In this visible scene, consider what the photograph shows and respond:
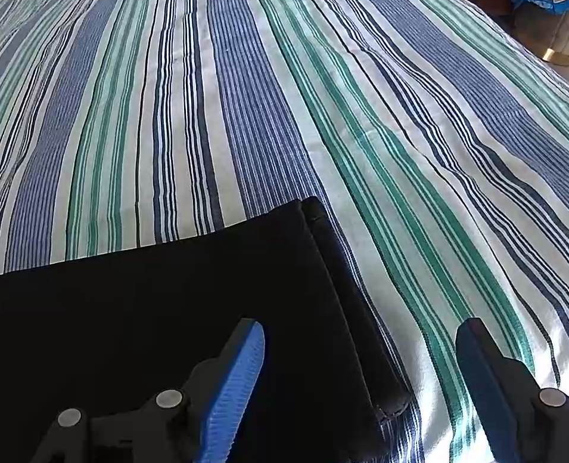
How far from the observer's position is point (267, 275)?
17.7 centimetres

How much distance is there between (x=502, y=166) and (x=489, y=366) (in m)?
0.20

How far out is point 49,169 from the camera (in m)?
0.28

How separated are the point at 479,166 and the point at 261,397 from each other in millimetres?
211

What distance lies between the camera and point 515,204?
20.2 centimetres

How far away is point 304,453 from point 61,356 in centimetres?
13.5

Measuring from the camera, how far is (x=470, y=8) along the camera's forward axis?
393 mm

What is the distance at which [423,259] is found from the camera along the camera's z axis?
190 mm

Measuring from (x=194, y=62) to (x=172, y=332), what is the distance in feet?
0.90

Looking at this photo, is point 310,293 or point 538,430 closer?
point 538,430

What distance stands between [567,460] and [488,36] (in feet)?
1.46

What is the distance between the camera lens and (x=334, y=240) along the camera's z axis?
0.20m

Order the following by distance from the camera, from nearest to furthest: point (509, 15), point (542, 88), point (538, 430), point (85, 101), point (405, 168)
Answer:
point (538, 430)
point (405, 168)
point (542, 88)
point (85, 101)
point (509, 15)

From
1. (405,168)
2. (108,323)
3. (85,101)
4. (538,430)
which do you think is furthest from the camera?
(85,101)

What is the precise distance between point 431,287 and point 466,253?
28 mm

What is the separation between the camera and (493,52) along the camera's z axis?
0.32 metres

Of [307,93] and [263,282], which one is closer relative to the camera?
[263,282]

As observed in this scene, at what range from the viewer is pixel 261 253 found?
185 mm

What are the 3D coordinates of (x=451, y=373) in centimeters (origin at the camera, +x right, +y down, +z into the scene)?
(7.2, 6.5, 14.4)

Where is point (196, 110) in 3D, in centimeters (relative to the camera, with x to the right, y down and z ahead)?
(-7.6, -9.9, 29.0)

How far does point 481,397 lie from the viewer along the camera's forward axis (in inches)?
3.19

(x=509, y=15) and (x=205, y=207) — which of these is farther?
(x=509, y=15)

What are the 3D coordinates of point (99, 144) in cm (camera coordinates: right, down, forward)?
(-16.3, -7.3, 28.3)
